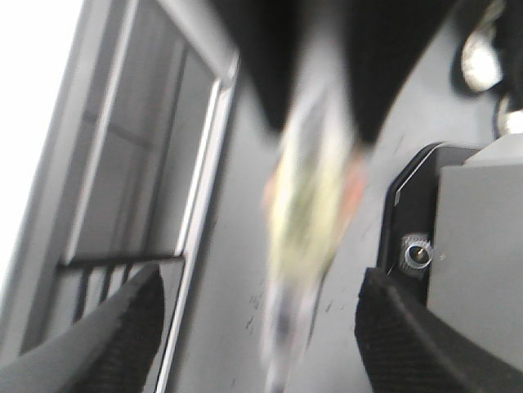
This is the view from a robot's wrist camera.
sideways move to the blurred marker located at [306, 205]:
1.0 centimeters right
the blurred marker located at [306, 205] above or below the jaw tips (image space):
above
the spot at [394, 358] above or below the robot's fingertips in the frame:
below
